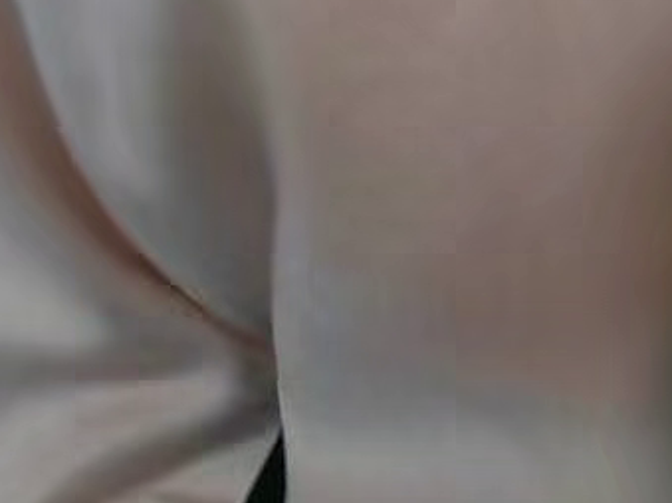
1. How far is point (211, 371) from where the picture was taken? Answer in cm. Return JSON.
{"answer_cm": 10.8}
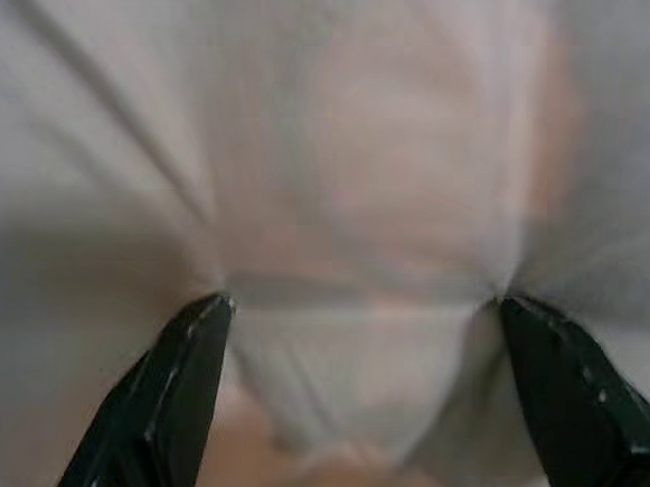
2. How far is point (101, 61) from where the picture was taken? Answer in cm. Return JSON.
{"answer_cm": 8.2}
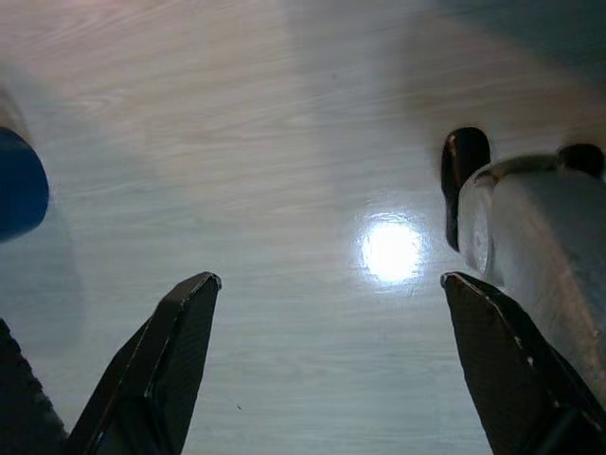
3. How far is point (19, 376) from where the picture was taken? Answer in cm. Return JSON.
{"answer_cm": 82.4}
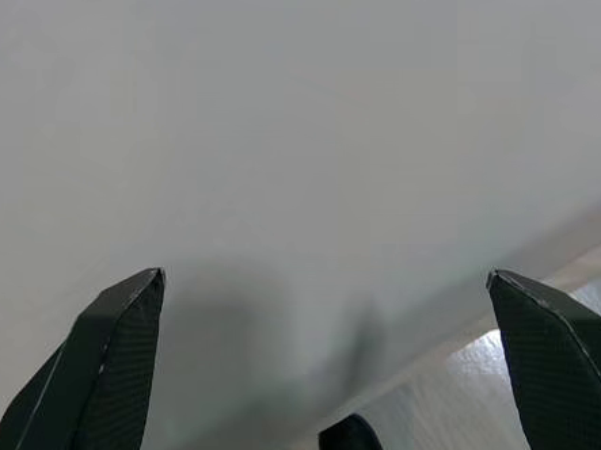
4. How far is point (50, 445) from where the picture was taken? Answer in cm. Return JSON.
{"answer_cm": 6.4}
